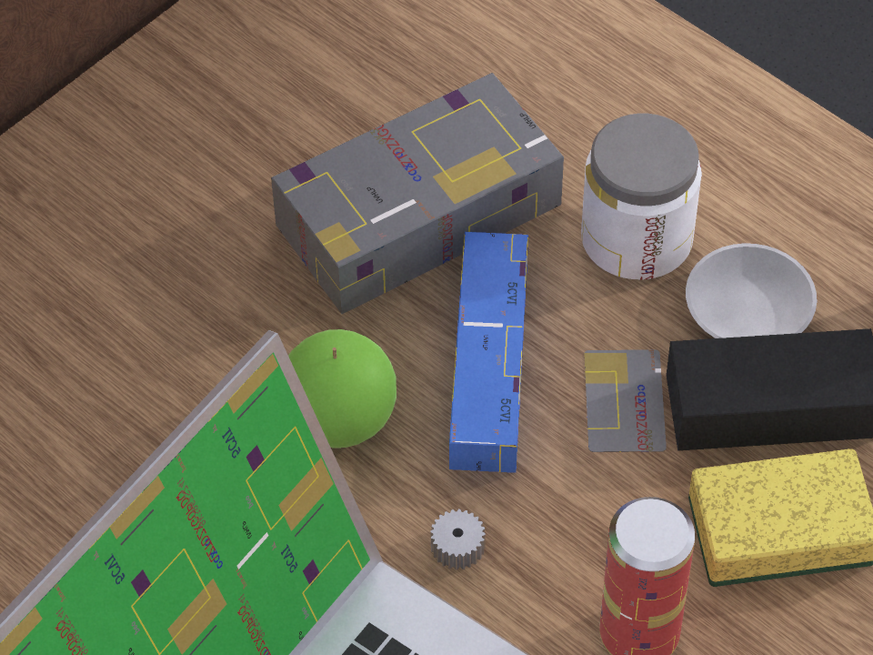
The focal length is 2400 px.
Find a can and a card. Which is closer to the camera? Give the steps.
Can: pixel (646, 578), depth ≈ 147.3 cm
Card: pixel (625, 401), depth ≈ 169.3 cm
Compare the depths: 147.3 < 169.3
Answer: can
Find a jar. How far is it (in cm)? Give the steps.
Pixel: (640, 196)
Edges: (636, 279), (646, 114)
Size in the image = √((646 − 636)² + (279 − 114)²) = 165 px
True size ≈ 12.1 cm
Depth = focal length × true size / size in the image = 2400 × 12.1 / 165 = 176.0 cm
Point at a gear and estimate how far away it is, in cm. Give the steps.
Pixel: (457, 539)
Edges: (457, 510), (457, 569)
Size in the image = 569 − 510 = 59 px
True size ≈ 3.9 cm
Depth = focal length × true size / size in the image = 2400 × 3.9 / 59 = 158.6 cm
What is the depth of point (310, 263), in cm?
175.2
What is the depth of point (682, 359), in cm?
166.2
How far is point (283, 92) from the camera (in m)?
1.865
